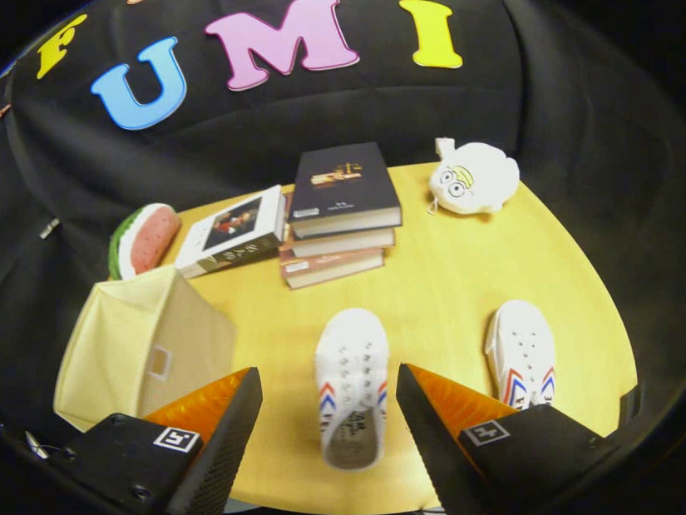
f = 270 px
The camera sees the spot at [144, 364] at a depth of 19 centimetres.
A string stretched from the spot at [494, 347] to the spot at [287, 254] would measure 36 centimetres.
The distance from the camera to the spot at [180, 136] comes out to 66 centimetres.
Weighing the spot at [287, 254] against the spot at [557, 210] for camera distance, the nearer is the spot at [287, 254].
